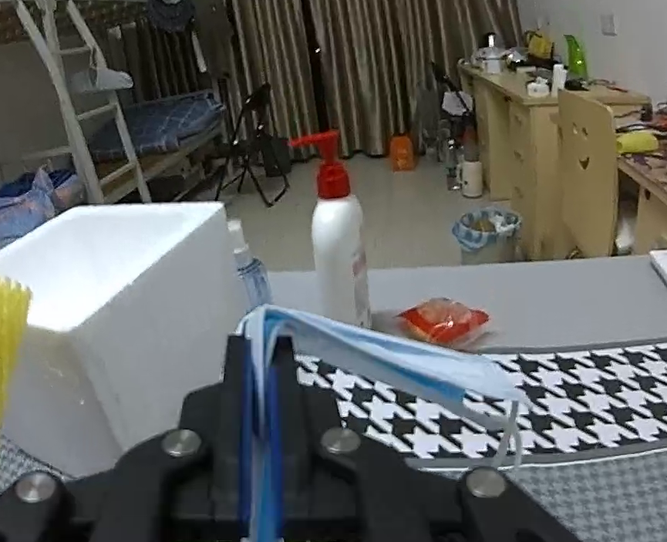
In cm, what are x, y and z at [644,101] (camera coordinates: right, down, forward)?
(129.3, -62.9, 152.5)

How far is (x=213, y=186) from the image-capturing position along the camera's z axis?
11.599ft

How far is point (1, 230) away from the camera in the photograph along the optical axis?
131.4cm

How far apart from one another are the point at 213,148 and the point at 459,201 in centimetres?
202.4

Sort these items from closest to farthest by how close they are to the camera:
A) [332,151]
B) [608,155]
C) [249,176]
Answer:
[332,151] < [608,155] < [249,176]

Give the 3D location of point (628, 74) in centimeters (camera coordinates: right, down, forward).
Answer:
(134.1, -80.1, 165.4)

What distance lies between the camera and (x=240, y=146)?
3190 millimetres

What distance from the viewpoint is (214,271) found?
33.6cm

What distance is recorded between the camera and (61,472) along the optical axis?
31.6cm

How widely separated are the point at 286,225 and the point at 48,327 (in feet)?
8.318

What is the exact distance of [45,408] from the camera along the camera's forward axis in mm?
264

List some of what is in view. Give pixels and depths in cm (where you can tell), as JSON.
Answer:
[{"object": "light blue face mask", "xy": [373, 342]}, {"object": "small spray bottle", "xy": [250, 265]}, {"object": "white pump bottle", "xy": [338, 257], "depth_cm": 38.3}, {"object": "red snack packet", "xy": [442, 319], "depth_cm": 42.9}]

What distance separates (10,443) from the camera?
337mm

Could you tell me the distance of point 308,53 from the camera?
11.746 ft

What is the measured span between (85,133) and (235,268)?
11.418 ft

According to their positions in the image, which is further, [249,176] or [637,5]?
[249,176]

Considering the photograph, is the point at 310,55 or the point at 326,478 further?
the point at 310,55

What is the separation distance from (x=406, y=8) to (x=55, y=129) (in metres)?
2.850
